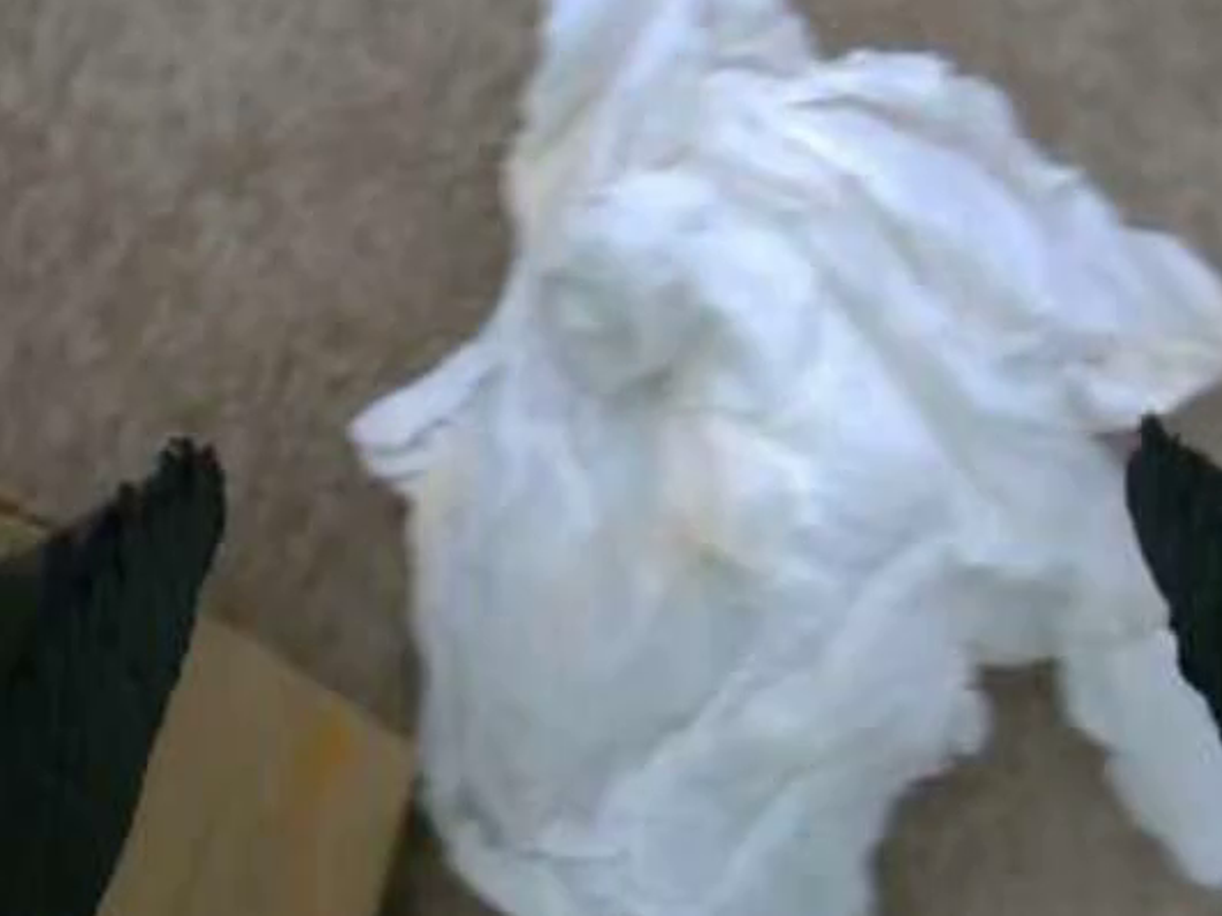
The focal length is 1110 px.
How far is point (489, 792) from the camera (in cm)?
14.5
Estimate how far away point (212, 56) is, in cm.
18.8
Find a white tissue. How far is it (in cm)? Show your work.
Pixel: (762, 468)
Endpoints: (416, 609), (1190, 254)
Span in the image = √((1190 - 416)² + (609 - 254)²) = 852 px
Real span ≈ 10.2 cm
Depth = focal length × real span / span in the image = 1110 × 10.2 / 852 = 13.3 cm
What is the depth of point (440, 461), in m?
0.159
